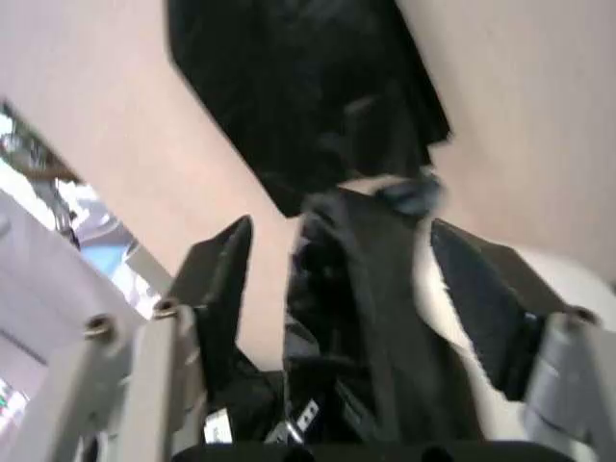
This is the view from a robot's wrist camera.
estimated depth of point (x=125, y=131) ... 0.598 metres
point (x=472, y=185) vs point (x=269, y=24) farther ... Point (x=472, y=185)
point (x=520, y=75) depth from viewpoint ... 0.376 metres
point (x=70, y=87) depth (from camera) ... 0.570 metres
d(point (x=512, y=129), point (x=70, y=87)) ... 0.733 metres
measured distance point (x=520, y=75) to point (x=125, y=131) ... 0.646 metres
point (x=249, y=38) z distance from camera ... 0.386 metres
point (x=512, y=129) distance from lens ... 0.416 metres
